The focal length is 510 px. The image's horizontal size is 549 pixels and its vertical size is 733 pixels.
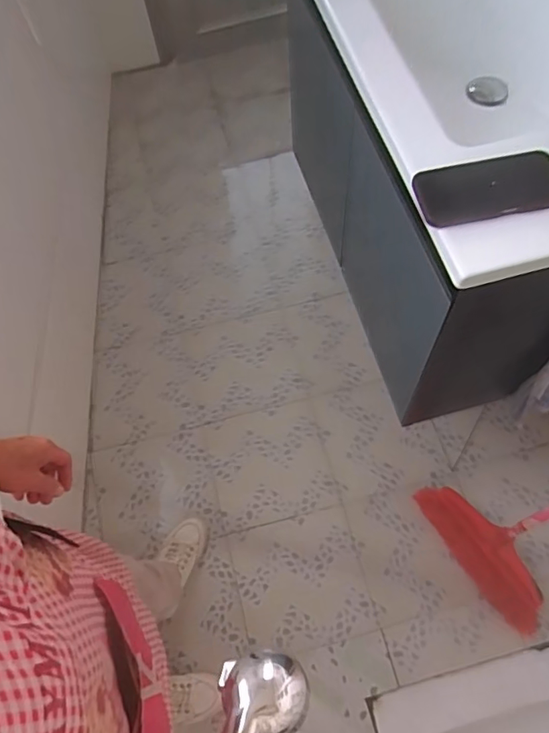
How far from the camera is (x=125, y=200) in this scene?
68.60 inches

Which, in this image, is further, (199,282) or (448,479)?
(199,282)

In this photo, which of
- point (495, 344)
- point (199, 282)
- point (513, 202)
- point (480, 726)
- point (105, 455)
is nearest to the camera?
point (513, 202)

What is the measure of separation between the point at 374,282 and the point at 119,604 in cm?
115.5

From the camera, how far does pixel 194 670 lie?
112.0cm

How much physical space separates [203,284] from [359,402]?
1.993ft

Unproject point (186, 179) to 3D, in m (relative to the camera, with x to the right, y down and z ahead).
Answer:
(-0.314, -0.662, 1.882)

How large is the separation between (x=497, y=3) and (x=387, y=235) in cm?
55.0

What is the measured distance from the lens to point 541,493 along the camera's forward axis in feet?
4.138

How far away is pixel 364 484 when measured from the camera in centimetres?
129.7

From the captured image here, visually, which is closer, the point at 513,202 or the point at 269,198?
the point at 513,202

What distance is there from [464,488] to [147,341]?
3.182 feet

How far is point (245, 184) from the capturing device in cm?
181.9

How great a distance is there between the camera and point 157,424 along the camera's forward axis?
1.405m

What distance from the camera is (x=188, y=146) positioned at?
1.950 m

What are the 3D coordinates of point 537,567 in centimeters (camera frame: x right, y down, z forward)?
(62.7, 48.0, 118.2)

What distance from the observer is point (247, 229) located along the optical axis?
5.577 ft

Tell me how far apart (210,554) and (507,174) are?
1.039 m

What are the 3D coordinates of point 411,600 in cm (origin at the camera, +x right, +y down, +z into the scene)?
(33.1, 56.6, 119.7)

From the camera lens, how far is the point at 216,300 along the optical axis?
157.1 centimetres

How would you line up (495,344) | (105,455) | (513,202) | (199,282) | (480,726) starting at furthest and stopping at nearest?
(199,282)
(105,455)
(480,726)
(495,344)
(513,202)

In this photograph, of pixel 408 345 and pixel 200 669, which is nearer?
pixel 200 669

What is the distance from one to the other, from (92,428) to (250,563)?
0.578 m
